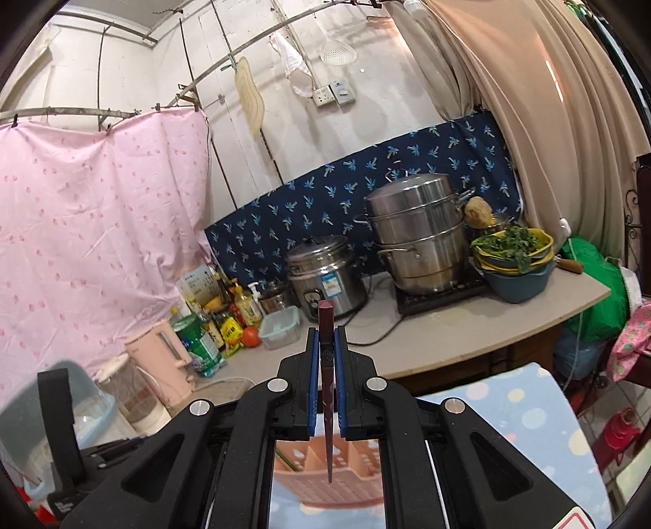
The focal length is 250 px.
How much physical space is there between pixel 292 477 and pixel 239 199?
1.209m

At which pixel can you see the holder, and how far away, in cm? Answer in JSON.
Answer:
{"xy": [350, 468], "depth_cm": 22.8}

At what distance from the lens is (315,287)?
0.820 metres

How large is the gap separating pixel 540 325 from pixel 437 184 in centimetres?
43.7

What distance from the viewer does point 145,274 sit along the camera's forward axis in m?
0.804

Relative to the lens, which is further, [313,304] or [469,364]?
[313,304]

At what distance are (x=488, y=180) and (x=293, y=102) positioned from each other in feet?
3.016

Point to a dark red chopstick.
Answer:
(327,366)

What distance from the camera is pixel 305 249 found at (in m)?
0.847

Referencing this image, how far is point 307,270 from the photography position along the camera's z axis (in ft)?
2.715

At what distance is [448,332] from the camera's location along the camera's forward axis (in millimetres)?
566

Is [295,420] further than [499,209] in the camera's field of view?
No

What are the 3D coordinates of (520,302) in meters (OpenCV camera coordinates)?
(0.511, 0.077, 0.519)

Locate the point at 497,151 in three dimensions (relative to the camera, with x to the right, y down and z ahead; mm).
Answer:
(659, -470, 727)

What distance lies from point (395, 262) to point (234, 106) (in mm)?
1113

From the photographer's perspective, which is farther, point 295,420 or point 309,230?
point 309,230

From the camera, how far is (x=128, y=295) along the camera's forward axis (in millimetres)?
686

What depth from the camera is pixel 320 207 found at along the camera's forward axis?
3.341 feet

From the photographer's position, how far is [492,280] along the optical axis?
1.863 ft
